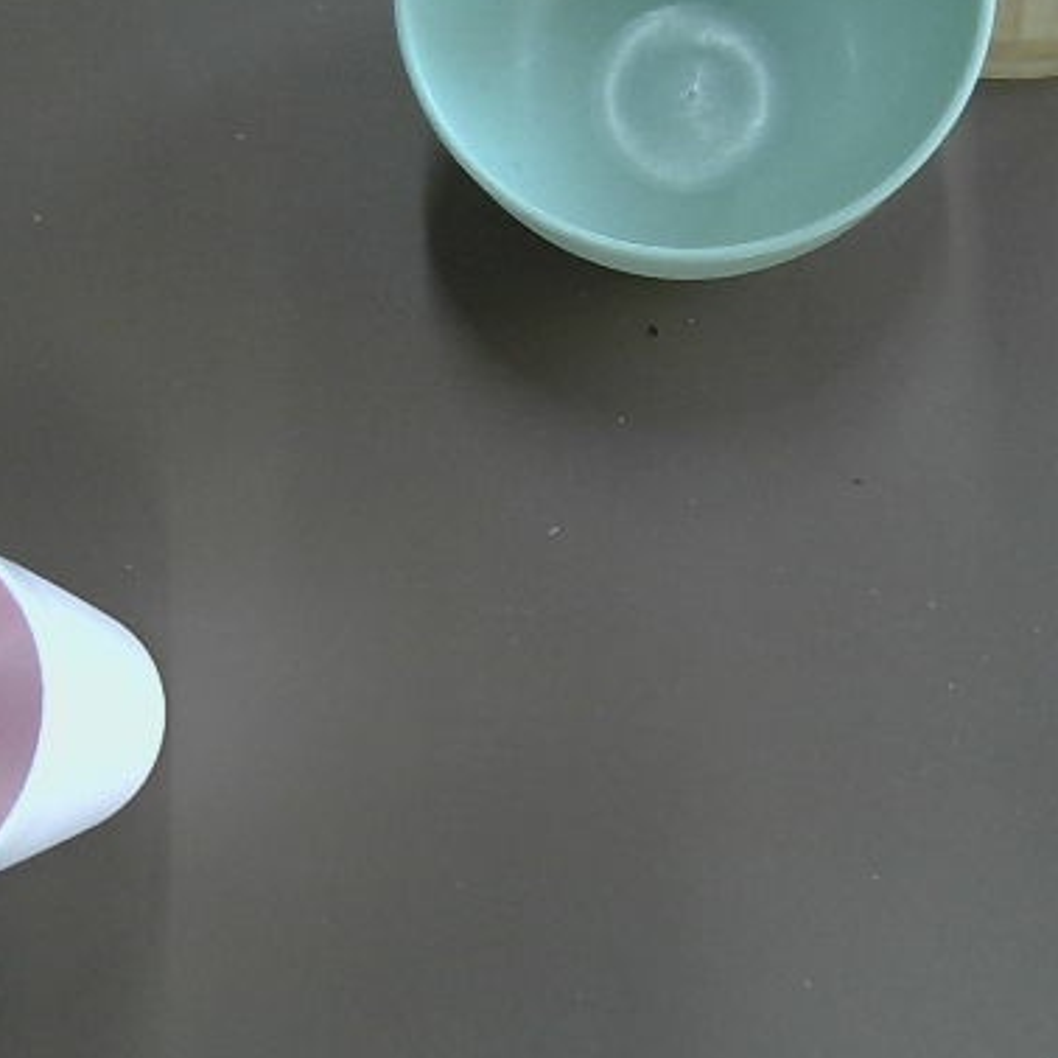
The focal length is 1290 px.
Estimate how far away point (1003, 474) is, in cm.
32.7
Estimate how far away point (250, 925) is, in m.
0.318
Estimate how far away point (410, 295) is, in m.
0.342
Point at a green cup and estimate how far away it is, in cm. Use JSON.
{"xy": [689, 68], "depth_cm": 33.7}
